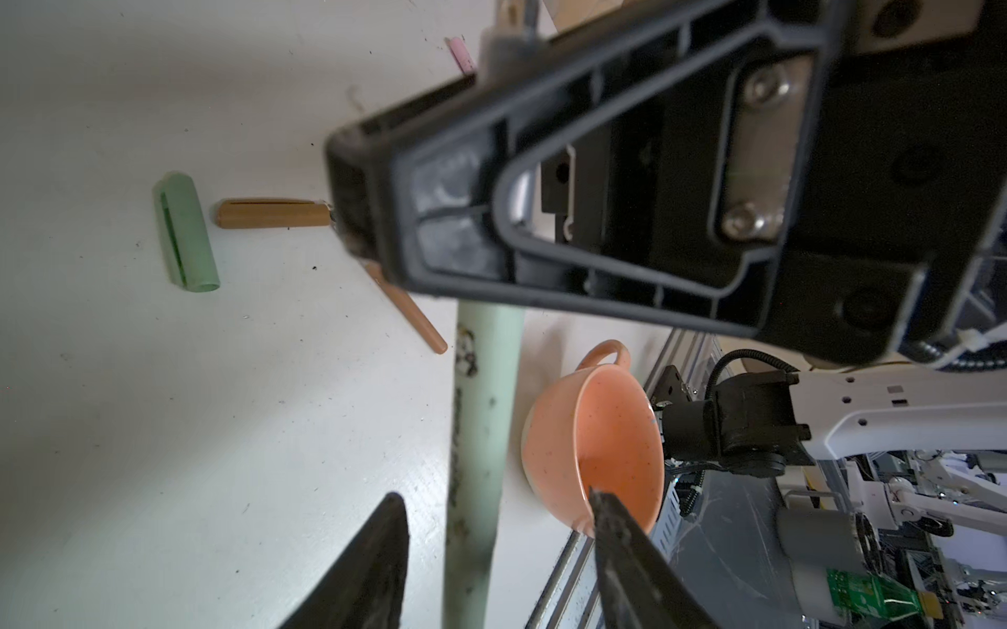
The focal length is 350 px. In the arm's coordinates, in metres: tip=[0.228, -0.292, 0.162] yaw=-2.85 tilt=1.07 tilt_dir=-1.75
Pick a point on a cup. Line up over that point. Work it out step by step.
Cup: at (589, 435)
Spot straight below the gripper: (329, 500)
Offset right in the image ≈ 0.216 m
Offset up in the image ≈ 0.046 m
Image right, in the arm's axes = (cos(yaw), sin(yaw)) = (cos(-2.85), sin(-2.85)) = (-0.958, -0.287)
Image up, in the arm's axes = (-sin(yaw), cos(yaw)) = (0.287, -0.958)
Move = offset right · image right + offset up · image up = 0.216 · (-0.958, -0.287) + 0.046 · (0.287, -0.958) = (-0.194, -0.106) m
Target = tip + move = (0.228, -0.292) + (-0.194, -0.106) = (0.034, -0.398) m
Length of the move = √((-0.194)² + (-0.106)²) = 0.221 m
Lined up before moving (within 0.02 m)? 0.221 ≥ 0.02, so no
